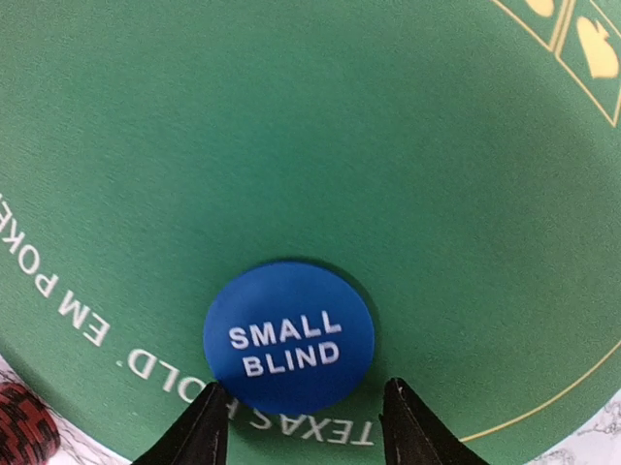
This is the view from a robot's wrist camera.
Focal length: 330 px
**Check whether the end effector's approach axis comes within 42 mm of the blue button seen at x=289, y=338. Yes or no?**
yes

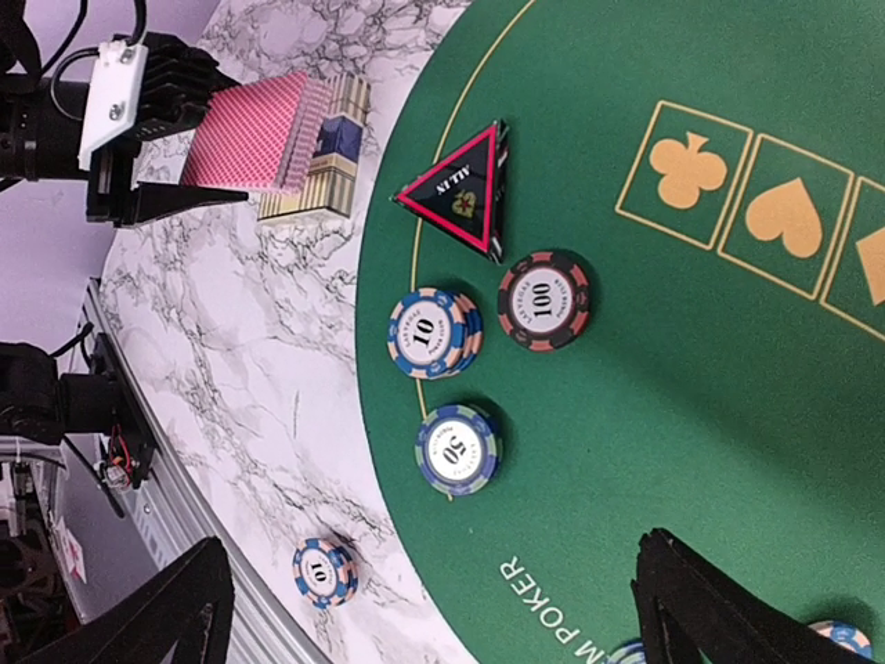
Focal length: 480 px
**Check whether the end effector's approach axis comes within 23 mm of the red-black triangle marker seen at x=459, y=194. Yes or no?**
no

